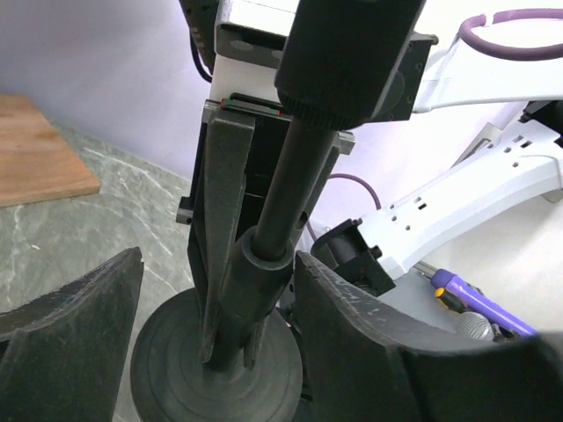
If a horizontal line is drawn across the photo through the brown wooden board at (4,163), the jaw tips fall below it.
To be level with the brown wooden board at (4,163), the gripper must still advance 9.6in.
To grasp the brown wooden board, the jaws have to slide left.
